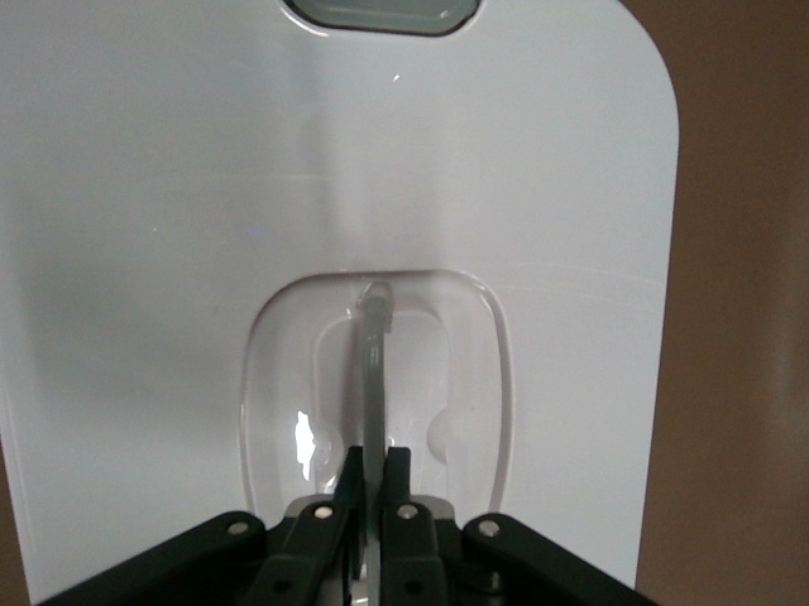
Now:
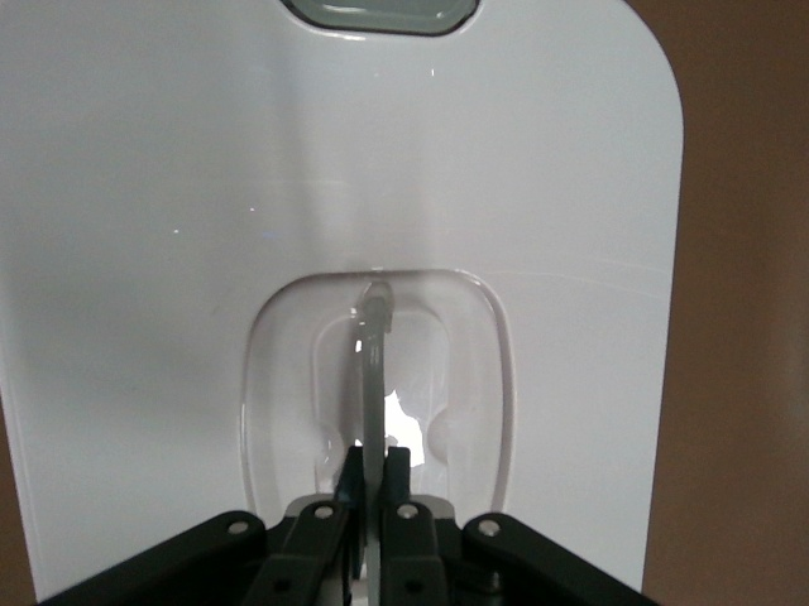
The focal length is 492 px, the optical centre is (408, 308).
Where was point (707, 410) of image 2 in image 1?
[693, 414]
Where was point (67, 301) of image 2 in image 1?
[79, 296]
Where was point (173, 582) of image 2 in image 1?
on the gripper
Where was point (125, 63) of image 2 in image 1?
[134, 87]
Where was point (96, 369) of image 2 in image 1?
[103, 357]
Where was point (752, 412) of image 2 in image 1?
[739, 417]
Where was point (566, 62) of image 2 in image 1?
[536, 86]
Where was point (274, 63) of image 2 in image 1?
[266, 87]
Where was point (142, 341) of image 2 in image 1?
[144, 333]
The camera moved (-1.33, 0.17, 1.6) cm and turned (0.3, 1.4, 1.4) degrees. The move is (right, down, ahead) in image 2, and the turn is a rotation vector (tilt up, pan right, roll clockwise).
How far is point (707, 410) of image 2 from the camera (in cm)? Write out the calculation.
Same point in image 1: (693, 414)
Lens distortion: small
Corrected for the turn = (693, 414) rotated by (-0.3, -1.4, -1.4) degrees = (680, 408)
Shift in x = 680 - 707 = -27 px
Pixels from centre = 680 - 408 = 272 px
Depth = (focal length × move right - pixels from centre × move ahead) / shift = (492 × (-1.33) - 272 × 1.6) / (-27) = (-654.36 - 435.2) / (-27) = -1089.56 / (-27) = 40.4 cm
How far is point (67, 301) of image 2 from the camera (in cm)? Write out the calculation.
Same point in image 1: (79, 296)
Lens distortion: small
Corrected for the turn = (79, 296) rotated by (-0.3, -1.4, -1.4) degrees = (61, 307)
Shift in x = 61 - 67 = -6 px, too small to triangulate
Estimated depth ≈ 14.8 cm
